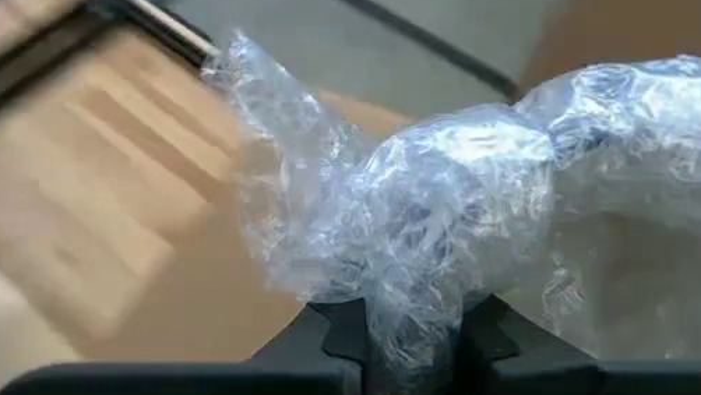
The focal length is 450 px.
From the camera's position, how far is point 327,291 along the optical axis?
0.267 ft

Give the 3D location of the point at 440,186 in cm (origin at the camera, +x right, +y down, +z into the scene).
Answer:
(1.6, -0.2, 8.1)

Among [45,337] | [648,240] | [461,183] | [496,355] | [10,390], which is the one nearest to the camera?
[10,390]

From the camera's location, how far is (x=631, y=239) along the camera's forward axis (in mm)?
112

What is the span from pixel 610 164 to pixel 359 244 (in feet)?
0.19

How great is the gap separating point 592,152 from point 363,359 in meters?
0.07

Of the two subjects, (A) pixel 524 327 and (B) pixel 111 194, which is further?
(B) pixel 111 194

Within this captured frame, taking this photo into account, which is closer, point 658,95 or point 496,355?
point 496,355

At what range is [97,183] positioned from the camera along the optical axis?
48.5 cm

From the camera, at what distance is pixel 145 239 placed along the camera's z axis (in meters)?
0.46

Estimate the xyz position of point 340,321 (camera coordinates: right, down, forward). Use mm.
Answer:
(-2, 19, 69)

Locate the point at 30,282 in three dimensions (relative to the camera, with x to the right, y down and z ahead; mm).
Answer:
(-312, 83, 446)

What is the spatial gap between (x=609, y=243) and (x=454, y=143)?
0.06 meters

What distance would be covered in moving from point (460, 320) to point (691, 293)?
0.09m

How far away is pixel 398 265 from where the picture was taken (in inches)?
3.06

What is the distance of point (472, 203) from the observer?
80 millimetres

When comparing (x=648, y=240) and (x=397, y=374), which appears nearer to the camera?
(x=397, y=374)

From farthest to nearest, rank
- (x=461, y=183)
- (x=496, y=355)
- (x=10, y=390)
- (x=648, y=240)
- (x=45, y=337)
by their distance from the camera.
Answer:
(x=45, y=337) > (x=648, y=240) > (x=461, y=183) > (x=496, y=355) > (x=10, y=390)

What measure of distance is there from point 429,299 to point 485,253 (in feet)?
0.04

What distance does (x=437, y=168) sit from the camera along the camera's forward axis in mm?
83

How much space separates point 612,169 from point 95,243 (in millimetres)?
482

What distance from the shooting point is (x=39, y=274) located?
1.473ft

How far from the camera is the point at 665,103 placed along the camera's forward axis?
0.327 ft
